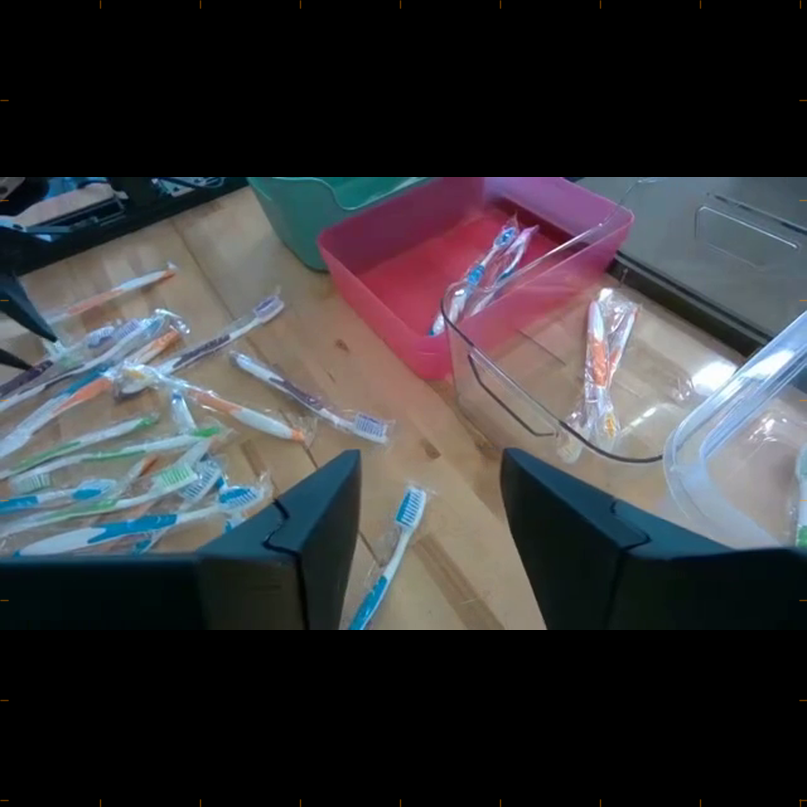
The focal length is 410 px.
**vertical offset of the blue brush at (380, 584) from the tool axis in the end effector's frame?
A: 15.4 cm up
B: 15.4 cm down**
B: 15.4 cm down

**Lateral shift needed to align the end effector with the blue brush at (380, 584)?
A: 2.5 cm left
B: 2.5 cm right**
A: 2.5 cm left

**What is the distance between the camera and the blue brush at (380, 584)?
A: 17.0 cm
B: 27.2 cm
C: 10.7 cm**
B: 27.2 cm

